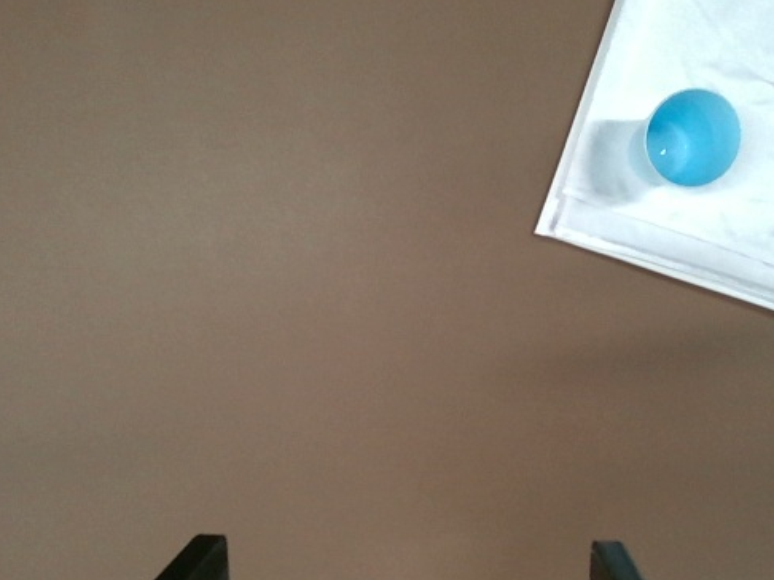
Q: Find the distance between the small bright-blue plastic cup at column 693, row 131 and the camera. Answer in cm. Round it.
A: I'd estimate 50 cm.
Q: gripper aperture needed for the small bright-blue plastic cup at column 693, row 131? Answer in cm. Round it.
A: That'd be about 7 cm.
